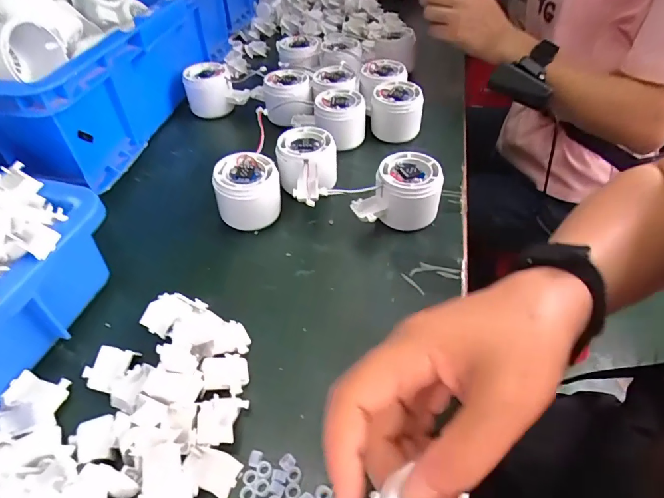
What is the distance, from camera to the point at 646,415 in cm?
36.4

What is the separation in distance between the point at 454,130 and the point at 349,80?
149 mm

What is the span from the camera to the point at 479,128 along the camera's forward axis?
79.9 cm

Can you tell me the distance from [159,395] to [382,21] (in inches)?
28.17

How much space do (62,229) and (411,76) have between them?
21.04 inches

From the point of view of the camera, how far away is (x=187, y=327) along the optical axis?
0.305 metres

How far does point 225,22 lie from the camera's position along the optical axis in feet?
2.148

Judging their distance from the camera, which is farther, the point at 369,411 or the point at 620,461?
the point at 620,461

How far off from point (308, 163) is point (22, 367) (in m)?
0.270

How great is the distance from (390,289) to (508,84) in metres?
0.310

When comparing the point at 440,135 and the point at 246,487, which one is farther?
the point at 440,135

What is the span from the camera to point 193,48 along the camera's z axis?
57.0 cm

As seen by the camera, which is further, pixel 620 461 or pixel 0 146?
pixel 0 146

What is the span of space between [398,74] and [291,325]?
33.4 centimetres

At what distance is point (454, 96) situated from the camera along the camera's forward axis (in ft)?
1.714

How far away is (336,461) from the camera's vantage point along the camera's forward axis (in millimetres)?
176

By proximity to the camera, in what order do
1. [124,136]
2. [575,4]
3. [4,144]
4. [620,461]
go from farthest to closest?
[575,4]
[124,136]
[4,144]
[620,461]

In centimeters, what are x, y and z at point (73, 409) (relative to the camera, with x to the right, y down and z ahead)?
(-17.3, 10.7, 28.2)

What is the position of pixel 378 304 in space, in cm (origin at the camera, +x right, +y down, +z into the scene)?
(3.7, 4.4, 33.5)

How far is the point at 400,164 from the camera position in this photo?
381 millimetres

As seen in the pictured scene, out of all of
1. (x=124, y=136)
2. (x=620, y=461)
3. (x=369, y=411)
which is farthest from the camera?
(x=124, y=136)

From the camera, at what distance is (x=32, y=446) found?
257 mm

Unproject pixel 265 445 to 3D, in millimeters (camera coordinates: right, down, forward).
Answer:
(-42, 122, 262)
